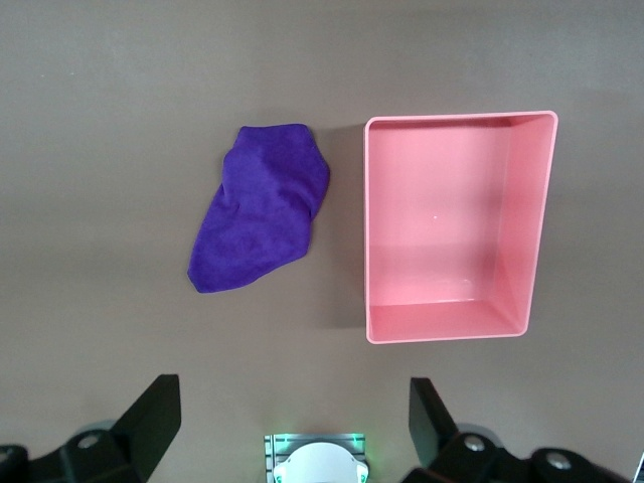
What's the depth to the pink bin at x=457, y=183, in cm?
Around 60.0 cm.
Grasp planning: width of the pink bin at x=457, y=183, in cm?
About 24.9 cm across.
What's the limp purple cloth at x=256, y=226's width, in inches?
Somewhere near 6.1 in.
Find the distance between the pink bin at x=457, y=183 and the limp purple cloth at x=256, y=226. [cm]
I'd say 32.0 cm.
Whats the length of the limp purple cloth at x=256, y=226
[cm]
It's about 27.5 cm long.
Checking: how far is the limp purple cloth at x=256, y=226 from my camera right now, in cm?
61.2 cm.
